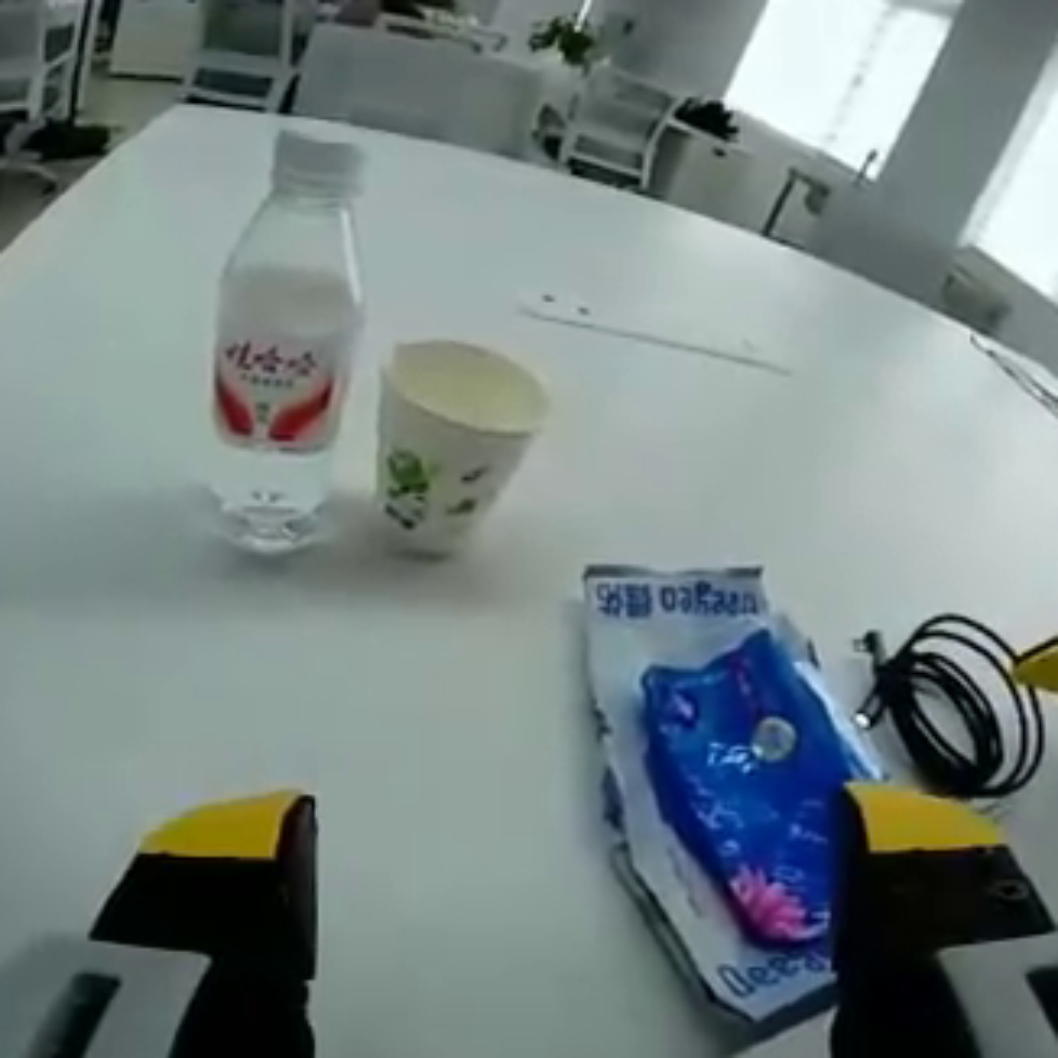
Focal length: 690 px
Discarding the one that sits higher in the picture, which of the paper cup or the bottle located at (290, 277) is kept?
the paper cup
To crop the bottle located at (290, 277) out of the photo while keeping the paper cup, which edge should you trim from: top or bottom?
top
